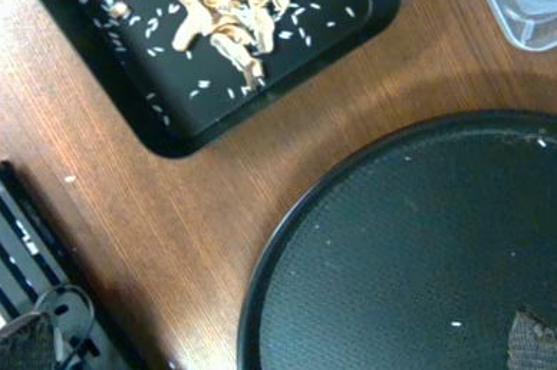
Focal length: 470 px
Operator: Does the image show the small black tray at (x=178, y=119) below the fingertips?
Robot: No.
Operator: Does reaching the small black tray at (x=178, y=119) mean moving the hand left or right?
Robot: Left, no doubt.
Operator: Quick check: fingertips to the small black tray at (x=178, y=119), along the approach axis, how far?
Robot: That'd be 24.1 cm.
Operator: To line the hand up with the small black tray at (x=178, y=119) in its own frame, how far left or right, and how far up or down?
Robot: The gripper should go 7.7 cm to the left and 4.0 cm down.
